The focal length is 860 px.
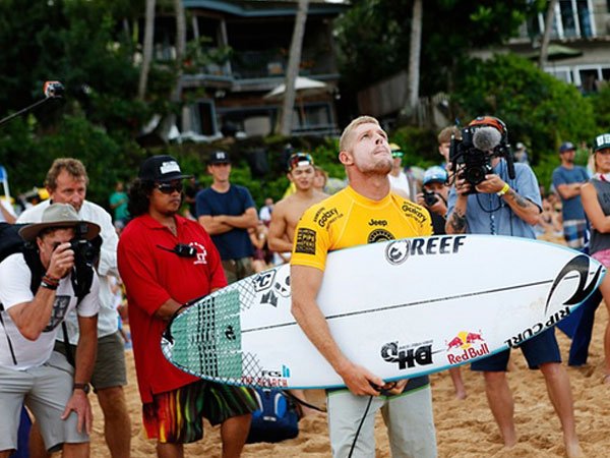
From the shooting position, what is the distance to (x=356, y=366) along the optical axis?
11.0 feet

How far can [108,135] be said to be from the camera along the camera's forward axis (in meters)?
20.4

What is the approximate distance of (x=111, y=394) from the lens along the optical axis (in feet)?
16.1

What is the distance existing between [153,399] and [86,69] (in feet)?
63.6

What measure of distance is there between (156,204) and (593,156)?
3.26 m

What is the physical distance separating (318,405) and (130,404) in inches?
67.0

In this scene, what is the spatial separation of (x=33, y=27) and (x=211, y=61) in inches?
194

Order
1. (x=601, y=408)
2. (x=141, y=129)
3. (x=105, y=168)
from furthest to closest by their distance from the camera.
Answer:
(x=141, y=129) → (x=105, y=168) → (x=601, y=408)

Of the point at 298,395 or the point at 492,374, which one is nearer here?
the point at 492,374

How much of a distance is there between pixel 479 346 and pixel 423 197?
7.89ft

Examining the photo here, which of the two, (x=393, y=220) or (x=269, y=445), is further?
(x=269, y=445)

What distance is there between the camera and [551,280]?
3566 mm

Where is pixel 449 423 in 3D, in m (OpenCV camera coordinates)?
(0.93, 1.25, 5.55)

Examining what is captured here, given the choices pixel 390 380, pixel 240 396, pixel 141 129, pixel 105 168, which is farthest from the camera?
pixel 141 129

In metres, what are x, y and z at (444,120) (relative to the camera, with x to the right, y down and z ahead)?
(4.21, -3.26, 25.98)

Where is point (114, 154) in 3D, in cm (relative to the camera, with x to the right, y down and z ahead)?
(-419, -164, 1897)

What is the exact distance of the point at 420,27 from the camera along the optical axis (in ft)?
86.5

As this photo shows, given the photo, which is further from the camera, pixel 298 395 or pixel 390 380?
pixel 298 395

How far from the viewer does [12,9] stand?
23219 mm

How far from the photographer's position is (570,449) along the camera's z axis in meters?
4.52

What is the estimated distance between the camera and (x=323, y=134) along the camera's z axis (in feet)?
90.8

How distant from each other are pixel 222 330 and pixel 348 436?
876 millimetres

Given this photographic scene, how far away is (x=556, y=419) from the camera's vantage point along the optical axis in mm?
5309
